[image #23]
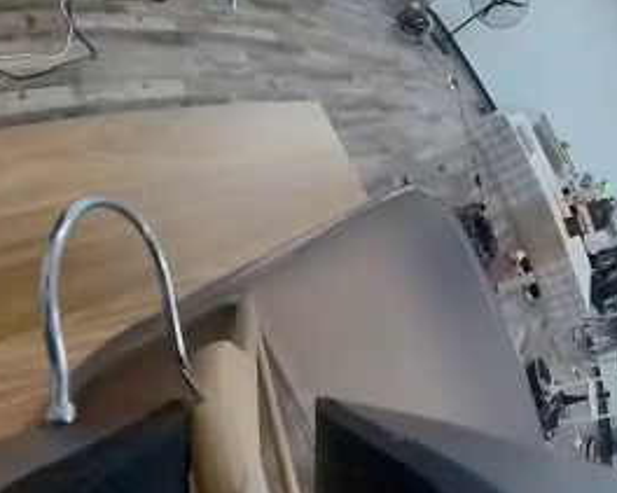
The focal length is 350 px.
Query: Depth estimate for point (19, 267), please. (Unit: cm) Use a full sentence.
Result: Looking through the camera, point (19, 267) is about 23.6 cm away.
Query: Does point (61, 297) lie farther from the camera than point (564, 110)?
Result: No.
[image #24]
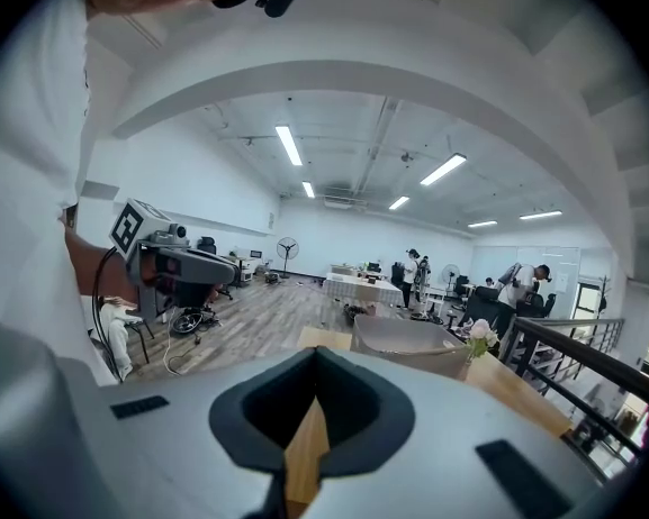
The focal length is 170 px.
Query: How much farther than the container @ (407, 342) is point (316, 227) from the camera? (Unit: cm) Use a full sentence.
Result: Behind the container @ (407, 342), at a greater camera distance, sits point (316, 227), by 517.6 cm.
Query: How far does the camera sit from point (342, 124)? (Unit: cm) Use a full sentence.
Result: The estimated depth of point (342, 124) from the camera is 245.2 cm.
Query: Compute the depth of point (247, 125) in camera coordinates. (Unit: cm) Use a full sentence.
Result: The z-distance from the camera to point (247, 125) is 237.7 cm.
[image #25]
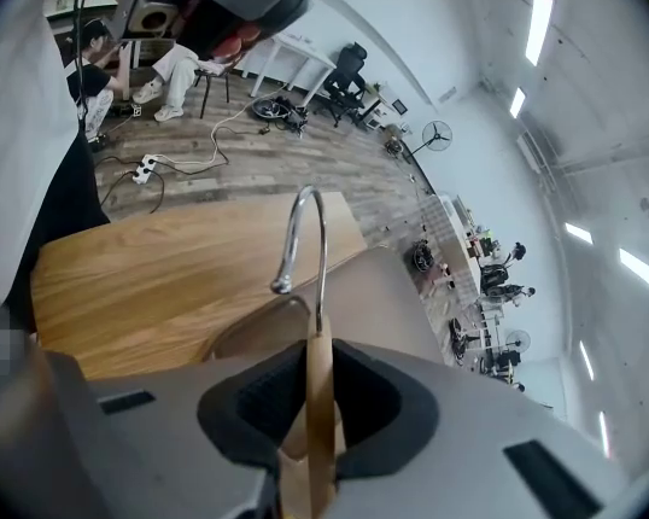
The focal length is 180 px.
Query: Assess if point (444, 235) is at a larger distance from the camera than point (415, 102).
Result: No.
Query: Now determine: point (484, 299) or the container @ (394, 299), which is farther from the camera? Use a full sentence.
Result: When point (484, 299) and the container @ (394, 299) are compared by camera distance, the farther is point (484, 299).
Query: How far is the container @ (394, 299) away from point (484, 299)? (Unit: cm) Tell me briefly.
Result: Straight-line distance, the container @ (394, 299) to point (484, 299): 608.7 cm.
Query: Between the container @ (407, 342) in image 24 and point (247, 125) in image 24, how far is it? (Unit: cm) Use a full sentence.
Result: Point (247, 125) in image 24 and the container @ (407, 342) in image 24 are 362.8 cm apart.
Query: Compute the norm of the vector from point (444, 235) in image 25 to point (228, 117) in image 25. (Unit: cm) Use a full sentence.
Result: Measured in 3D, the distance from point (444, 235) in image 25 to point (228, 117) in image 25 is 247.4 cm.
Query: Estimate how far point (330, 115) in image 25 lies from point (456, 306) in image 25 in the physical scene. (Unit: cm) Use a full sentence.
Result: The actual distance between point (456, 306) in image 25 and point (330, 115) in image 25 is close to 421.6 cm.
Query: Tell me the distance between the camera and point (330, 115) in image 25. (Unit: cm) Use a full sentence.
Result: Relative to the camera, point (330, 115) in image 25 sits at a depth of 248.6 cm.
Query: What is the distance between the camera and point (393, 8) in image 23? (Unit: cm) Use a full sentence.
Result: Measured from the camera, point (393, 8) in image 23 is 373.1 cm away.
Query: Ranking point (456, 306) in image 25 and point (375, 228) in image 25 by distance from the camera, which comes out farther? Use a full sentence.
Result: Checking point (456, 306) in image 25 against point (375, 228) in image 25, the farther from the camera turns out to be point (456, 306) in image 25.
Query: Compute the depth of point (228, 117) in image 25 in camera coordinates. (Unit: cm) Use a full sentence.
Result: Point (228, 117) in image 25 lies at roughly 130.8 cm from the camera.
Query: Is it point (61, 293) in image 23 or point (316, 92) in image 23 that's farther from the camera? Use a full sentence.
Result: Of the two, point (61, 293) in image 23 and point (316, 92) in image 23, the farther is point (316, 92) in image 23.
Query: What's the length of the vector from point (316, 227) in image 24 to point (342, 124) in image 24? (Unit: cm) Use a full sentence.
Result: A string stretched from point (316, 227) in image 24 to point (342, 124) in image 24 would measure 359.7 cm.
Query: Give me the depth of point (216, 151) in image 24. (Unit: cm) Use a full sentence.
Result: Point (216, 151) in image 24 has a depth from the camera of 252.4 cm.
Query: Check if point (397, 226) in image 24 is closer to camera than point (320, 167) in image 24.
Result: No.
